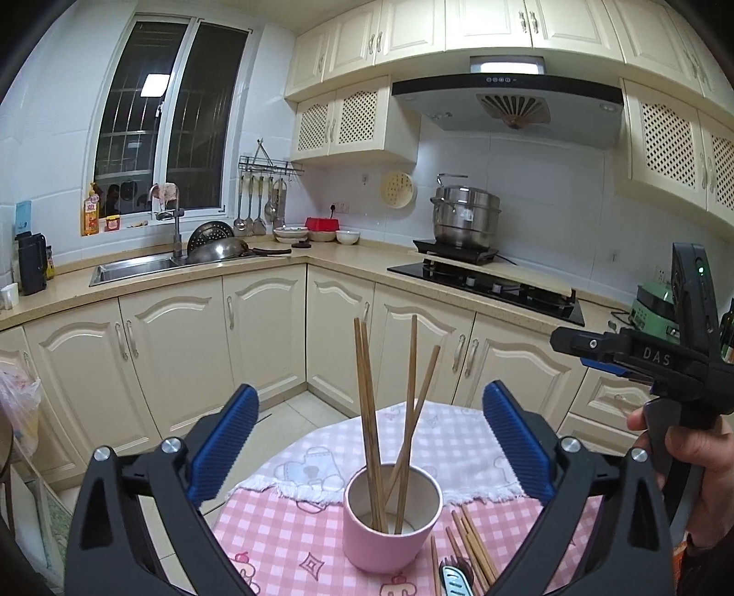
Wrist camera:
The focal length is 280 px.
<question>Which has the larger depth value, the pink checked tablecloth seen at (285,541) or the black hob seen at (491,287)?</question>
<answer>The black hob</answer>
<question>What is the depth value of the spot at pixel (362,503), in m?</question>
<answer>Around 0.212 metres</answer>
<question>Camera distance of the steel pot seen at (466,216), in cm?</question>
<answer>Around 99.1 centimetres</answer>
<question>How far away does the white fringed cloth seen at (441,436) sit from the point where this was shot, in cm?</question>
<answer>Around 39.3 centimetres</answer>
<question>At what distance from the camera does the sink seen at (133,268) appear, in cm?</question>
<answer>Around 85.6 centimetres</answer>
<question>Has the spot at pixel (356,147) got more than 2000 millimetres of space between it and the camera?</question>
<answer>Nope</answer>
